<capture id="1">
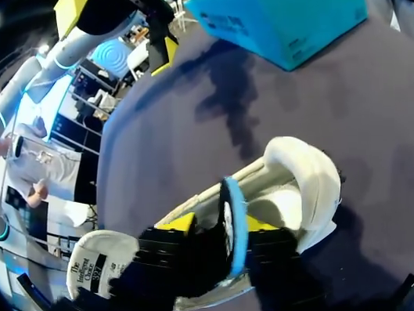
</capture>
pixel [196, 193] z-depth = 232 mm
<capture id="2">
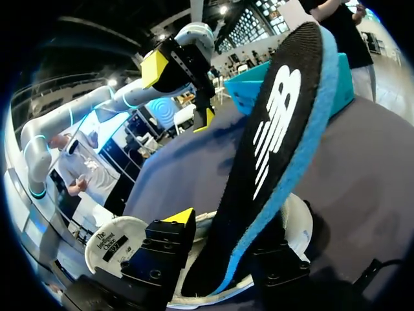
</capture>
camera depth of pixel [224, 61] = 5564 mm
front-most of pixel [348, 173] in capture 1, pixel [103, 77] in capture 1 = pixel [348, 173] in capture 1
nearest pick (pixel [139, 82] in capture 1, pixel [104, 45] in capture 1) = pixel [139, 82] in capture 1
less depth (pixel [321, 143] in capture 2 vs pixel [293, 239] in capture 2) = pixel [293, 239] in capture 2
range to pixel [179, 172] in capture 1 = 268 mm
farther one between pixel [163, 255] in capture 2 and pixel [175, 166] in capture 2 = pixel [175, 166] in capture 2
